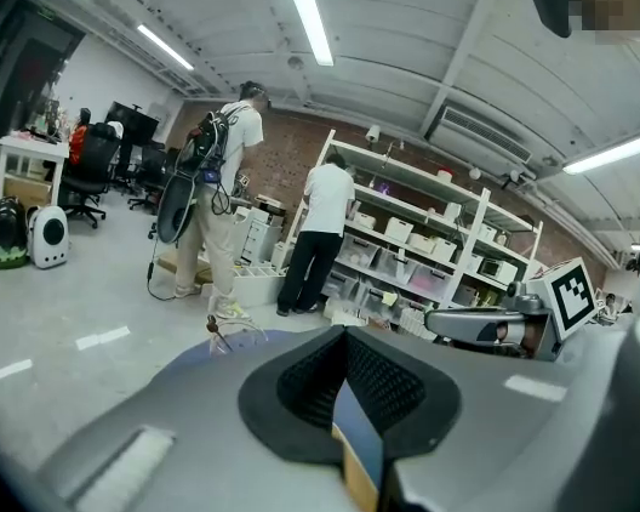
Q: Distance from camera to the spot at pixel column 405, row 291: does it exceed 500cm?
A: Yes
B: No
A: B
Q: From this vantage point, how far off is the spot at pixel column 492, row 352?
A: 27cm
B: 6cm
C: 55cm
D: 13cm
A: D
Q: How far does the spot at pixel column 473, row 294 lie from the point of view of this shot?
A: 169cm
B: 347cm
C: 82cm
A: A
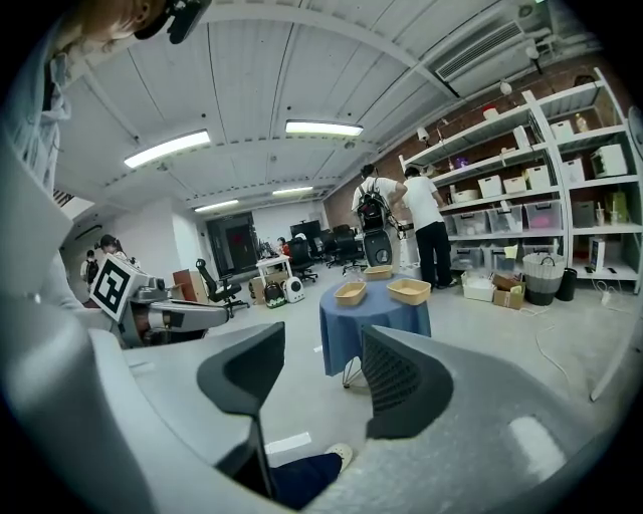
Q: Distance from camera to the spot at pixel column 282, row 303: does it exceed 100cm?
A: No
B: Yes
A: B
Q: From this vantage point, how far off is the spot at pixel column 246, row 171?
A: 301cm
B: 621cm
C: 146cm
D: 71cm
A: A
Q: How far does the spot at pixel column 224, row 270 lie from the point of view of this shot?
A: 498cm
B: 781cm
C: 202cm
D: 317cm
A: A
